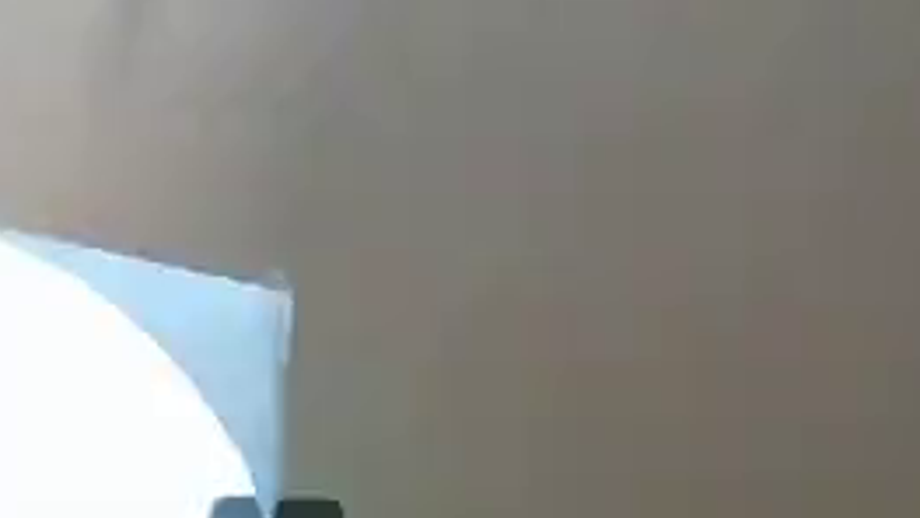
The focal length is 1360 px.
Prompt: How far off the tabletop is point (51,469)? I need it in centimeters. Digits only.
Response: 29.5

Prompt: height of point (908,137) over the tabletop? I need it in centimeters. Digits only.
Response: 0.0

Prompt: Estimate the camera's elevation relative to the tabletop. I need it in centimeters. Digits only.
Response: 42.7

